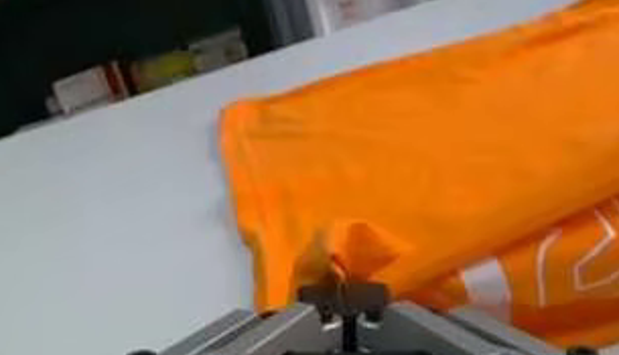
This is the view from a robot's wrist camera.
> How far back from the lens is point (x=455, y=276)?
28.0 cm.
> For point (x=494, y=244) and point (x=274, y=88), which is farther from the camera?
Point (x=274, y=88).
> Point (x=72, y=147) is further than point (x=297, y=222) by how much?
21.1 cm.
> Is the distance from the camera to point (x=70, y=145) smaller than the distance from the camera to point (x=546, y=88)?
Nope.
